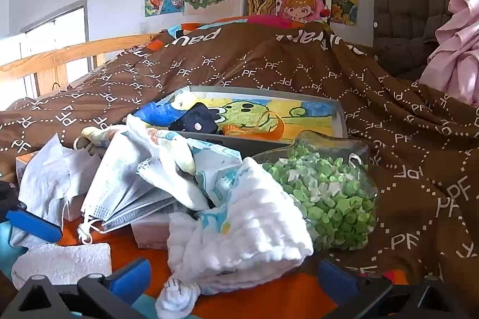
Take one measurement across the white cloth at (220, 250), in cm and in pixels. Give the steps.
Real size ≈ 11.7 cm
Endpoints: (158, 297), (290, 198)
Apparent size = √((290 - 158)² + (297 - 198)²) = 165 px
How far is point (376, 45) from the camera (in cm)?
69.6
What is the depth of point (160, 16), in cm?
111.5
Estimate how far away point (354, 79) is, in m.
0.514
